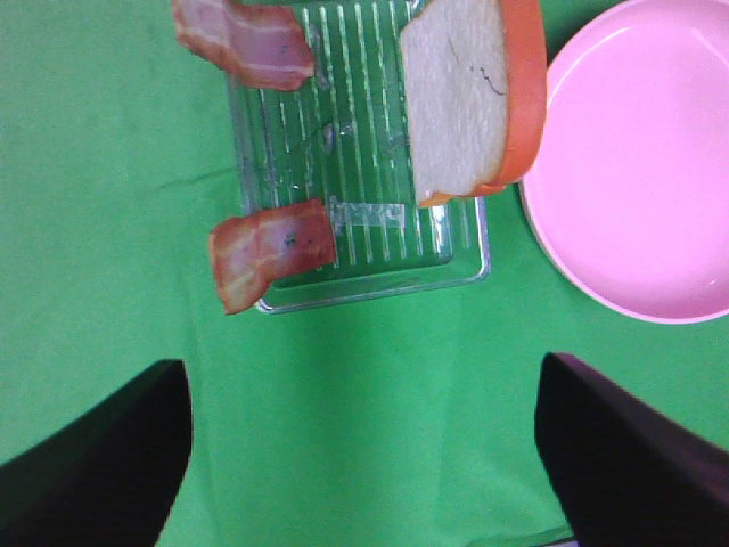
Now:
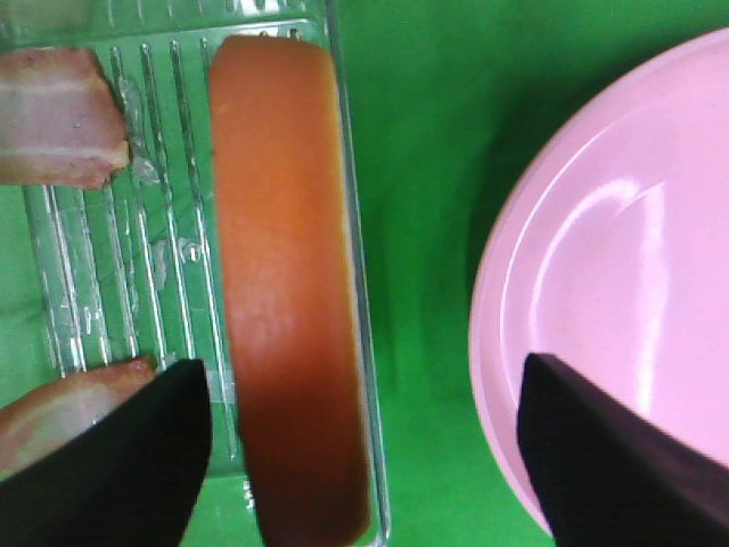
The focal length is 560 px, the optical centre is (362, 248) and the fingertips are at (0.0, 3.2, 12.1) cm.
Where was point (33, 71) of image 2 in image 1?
[261, 18]
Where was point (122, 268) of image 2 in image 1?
[304, 142]
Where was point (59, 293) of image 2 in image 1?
[264, 159]
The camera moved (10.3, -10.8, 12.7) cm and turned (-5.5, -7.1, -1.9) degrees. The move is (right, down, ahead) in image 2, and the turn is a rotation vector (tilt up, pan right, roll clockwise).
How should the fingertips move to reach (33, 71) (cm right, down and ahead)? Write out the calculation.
Same point in image 1: (261, 18)
Lens distortion: small
Without the rotation = (261, 18) rotated by (5.5, 7.1, 1.9) degrees = (337, -46)
Parallax in x = 337 − 33 = 304 px
Pixels from centre = 337 − 362 = -25 px
Depth = (focal length × move right − pixels from centre × move ahead) ÷ parallax = (560 × 10.3 − (-25) × 12.7) ÷ 304 = (5768 − (-317.5)) ÷ 304 = 6085.5 ÷ 304 = 20.0 cm
Right of the camera ≈ -11.6 cm
Down from the camera ≈ -6.3 cm
Offset = (right, down, depth) − fingertips = (-11.6, -6.3, 20.0) − (0.0, 3.2, 12.1) = (-11.6, -9.5, 7.9) cm
Would closing now pinch that exact spot? no
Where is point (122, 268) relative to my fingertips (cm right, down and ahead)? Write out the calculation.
Same point in image 1: (304, 142)
Lens distortion: small
Without the rotation = (304, 142) rotated by (5.5, 7.1, 1.9) degrees = (378, 85)
Parallax in x = 378 − 122 = 256 px
Pixels from centre = 378 − 362 = 16 px
Depth = (focal length × move right − pixels from centre × move ahead) ÷ parallax = (560 × 10.3 − 16 × 12.7) ÷ 256 = (5768 − 203.2) ÷ 256 = 5564.8 ÷ 256 = 21.7 cm
Right of the camera = (x − centre x) × depth ÷ focal length = (122 − 362) × 21.7 ÷ 560 = -9.3 cm
Down from the camera = (y − centre y) × depth ÷ focal length = (268 − 248) × 21.7 ÷ 560 = 0.8 cm
Offset = (right, down, depth) − fingertips = (-9.3, 0.8, 21.7) − (0.0, 3.2, 12.1) = (-9.3, -2.4, 9.6) cm
Would closing now pinch that exact spot? no
